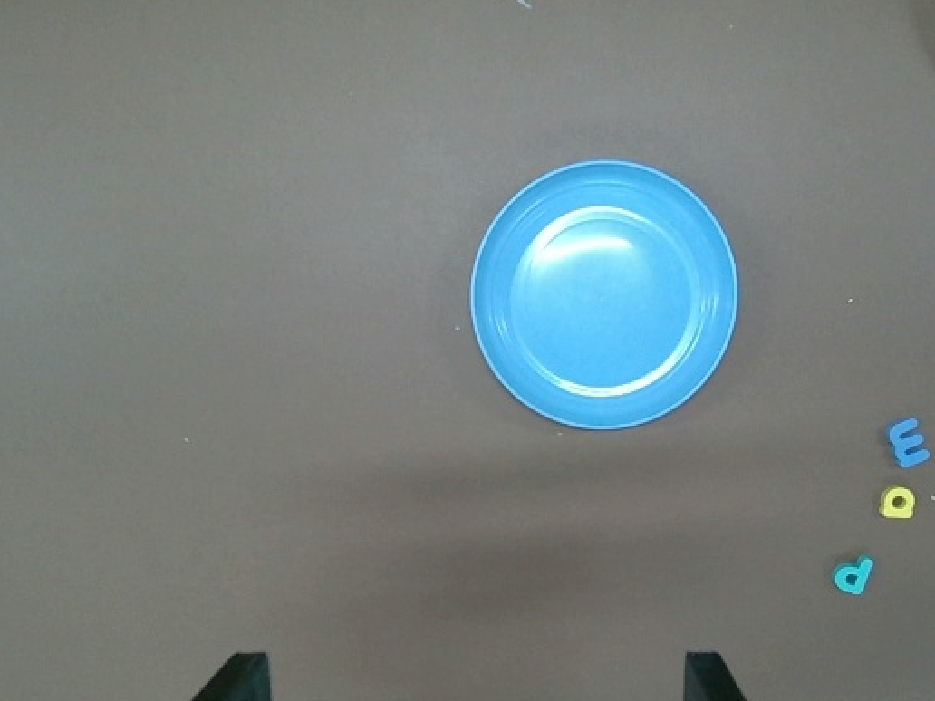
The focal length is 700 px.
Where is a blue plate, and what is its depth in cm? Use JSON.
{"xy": [604, 287], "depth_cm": 53.6}
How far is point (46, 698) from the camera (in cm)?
60.4
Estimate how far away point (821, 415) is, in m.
0.554
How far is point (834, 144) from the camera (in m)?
0.523
